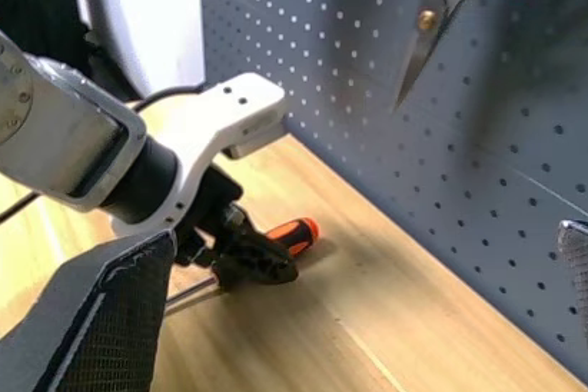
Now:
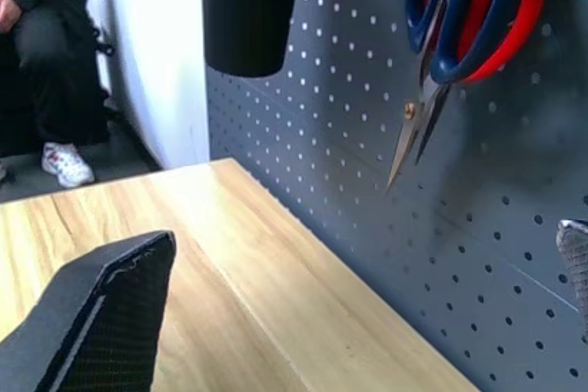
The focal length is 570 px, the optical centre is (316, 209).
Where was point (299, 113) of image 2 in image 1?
[304, 33]
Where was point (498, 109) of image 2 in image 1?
[521, 17]
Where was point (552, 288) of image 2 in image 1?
[570, 199]
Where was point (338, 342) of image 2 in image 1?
[350, 259]
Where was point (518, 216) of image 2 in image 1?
[537, 127]
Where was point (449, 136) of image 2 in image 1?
[467, 49]
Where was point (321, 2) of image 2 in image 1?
out of view
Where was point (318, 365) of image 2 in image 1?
[331, 281]
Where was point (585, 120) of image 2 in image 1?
out of view
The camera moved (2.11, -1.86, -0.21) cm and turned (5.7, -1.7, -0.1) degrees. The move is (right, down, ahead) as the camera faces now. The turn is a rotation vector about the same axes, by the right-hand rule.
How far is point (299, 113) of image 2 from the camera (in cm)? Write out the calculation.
Match in image 1: (304, 33)
Lens distortion: small
Without the rotation = (304, 33) rotated by (-5.7, 1.7, 0.1) degrees = (321, 93)
Shift in x = 321 - 299 = 22 px
Pixels from centre = 321 - 316 = 5 px
Depth = (focal length * move right - pixels from centre * move ahead) / shift = (570 * 2.11 - 5 * (-0.21)) / 22 = (1202.7 - (-1.05)) / 22 = 1203.75 / 22 = 54.7 cm
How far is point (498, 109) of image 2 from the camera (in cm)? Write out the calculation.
Match in image 1: (521, 17)
Lens distortion: small
Without the rotation = (521, 17) rotated by (-5.7, 1.7, 0.1) degrees = (535, 77)
Shift in x = 535 - 498 = 37 px
Pixels from centre = 535 - 316 = 219 px
Depth = (focal length * move right - pixels from centre * move ahead) / shift = (570 * 2.11 - 219 * (-0.21)) / 37 = (1202.7 - (-45.99)) / 37 = 1248.69 / 37 = 33.7 cm
